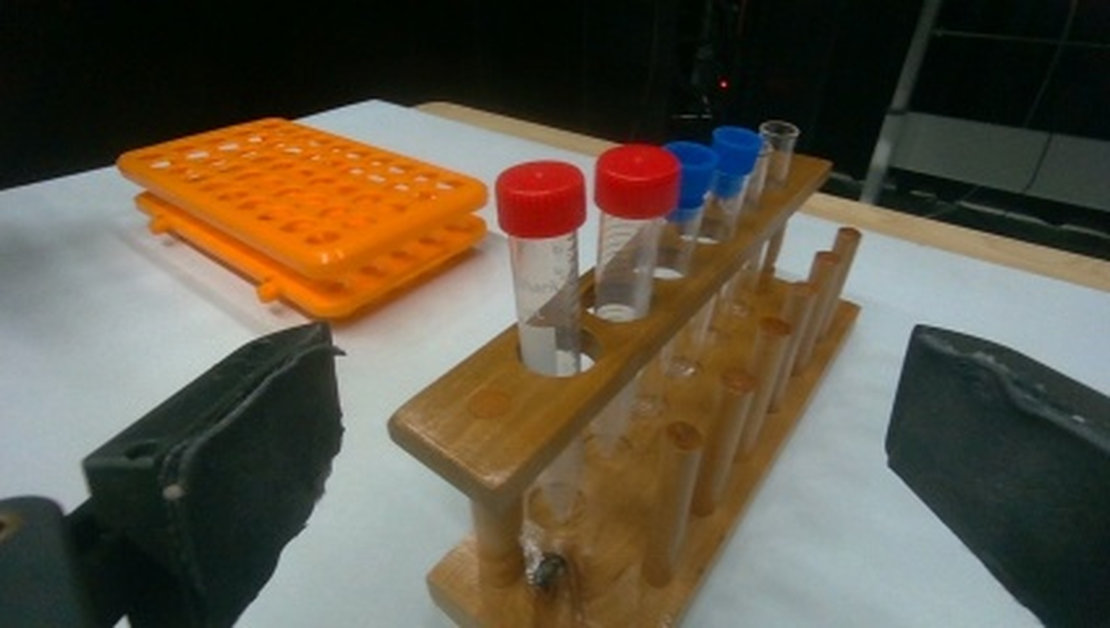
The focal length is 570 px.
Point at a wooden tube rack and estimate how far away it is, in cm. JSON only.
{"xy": [496, 419], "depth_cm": 13.2}
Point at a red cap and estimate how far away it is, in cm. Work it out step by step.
Location: (540, 187)
Opposite edges: (498, 200), (585, 200)
Apparent size = 585 - 498 = 87 px
Actual size ≈ 1.9 cm
Depth = focal length * actual size / apparent size = 570 * 1.9 / 87 = 12.4 cm
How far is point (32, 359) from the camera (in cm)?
28.3
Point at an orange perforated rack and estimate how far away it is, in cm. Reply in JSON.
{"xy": [320, 213], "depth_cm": 31.6}
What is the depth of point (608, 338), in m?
0.157
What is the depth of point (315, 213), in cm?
31.4
